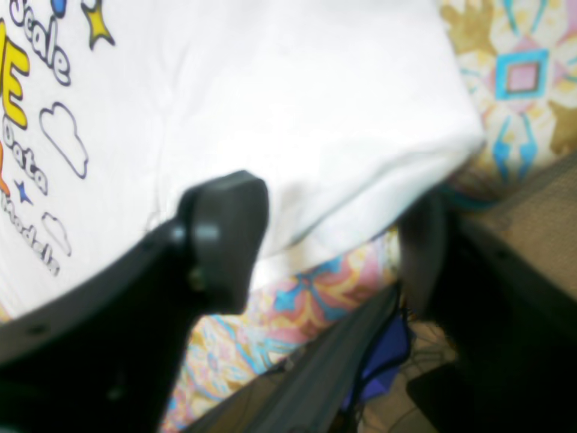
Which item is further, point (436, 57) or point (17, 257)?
point (17, 257)

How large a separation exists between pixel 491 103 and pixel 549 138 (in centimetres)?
2.0

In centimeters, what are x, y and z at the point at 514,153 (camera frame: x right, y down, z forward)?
(7.2, -2.0, 9.9)

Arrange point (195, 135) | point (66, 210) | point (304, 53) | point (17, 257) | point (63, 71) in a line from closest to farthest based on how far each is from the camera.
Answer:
point (304, 53), point (195, 135), point (63, 71), point (66, 210), point (17, 257)

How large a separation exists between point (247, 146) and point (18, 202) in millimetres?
314

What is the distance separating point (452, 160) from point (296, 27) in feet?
0.252

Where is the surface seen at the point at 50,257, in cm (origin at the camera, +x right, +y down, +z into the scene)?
(-23.0, 4.0, 34.4)

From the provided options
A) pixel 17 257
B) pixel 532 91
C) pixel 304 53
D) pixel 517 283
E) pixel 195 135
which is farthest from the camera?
pixel 17 257

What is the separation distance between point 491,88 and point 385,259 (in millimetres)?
69

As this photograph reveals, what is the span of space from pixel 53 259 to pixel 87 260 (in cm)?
7.1

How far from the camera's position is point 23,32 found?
238mm

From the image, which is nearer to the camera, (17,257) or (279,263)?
(279,263)

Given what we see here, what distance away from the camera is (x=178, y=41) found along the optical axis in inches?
6.33

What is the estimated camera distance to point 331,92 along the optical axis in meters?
0.113

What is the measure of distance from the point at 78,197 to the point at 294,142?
219 mm

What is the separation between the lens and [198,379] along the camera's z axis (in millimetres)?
264

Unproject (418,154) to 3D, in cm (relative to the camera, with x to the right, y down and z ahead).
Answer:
(4.2, -2.0, 10.1)

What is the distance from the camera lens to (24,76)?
0.257m

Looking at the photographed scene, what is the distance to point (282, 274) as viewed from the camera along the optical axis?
17.3 centimetres

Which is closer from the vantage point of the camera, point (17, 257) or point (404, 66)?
point (404, 66)

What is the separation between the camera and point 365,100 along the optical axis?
10.7 centimetres

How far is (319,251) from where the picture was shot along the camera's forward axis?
0.143 m

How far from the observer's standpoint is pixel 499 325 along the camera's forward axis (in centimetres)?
6.4
